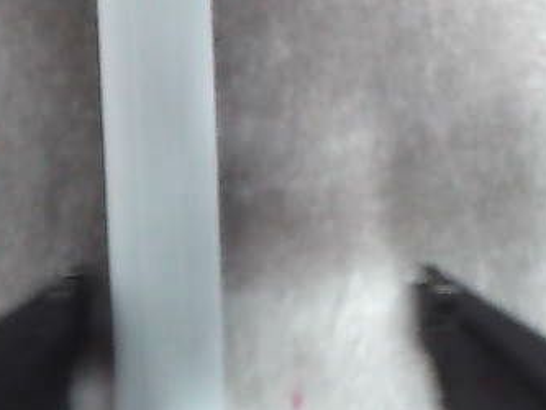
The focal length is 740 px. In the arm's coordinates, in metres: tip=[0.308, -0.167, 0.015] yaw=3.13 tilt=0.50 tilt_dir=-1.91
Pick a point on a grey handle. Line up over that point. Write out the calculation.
Grey handle: pixel (154, 159)
Where the gripper would land: (247, 289)
Gap right in the picture ≈ -0.018 m
Gap up in the picture ≈ 0.023 m
Picture right, in the arm's axes = (cos(yaw), sin(yaw)) = (cos(3.13), sin(3.13)) = (-1.000, 0.012)
Picture up, in the arm's axes = (-sin(yaw), cos(yaw)) = (-0.012, -1.000)
Move = gap right × picture right + gap up × picture up = -0.018 × (-1.000, 0.012) + 0.023 × (-0.012, -1.000) = (0.018, -0.023) m
New position = tip + move = (0.308, -0.167) + (0.018, -0.023) = (0.326, -0.190) m
Length of the move = √(0.018² + (-0.023)²) = 0.029 m
Lined up already (within 0.02 m)? 0.029 ≥ 0.02, so no
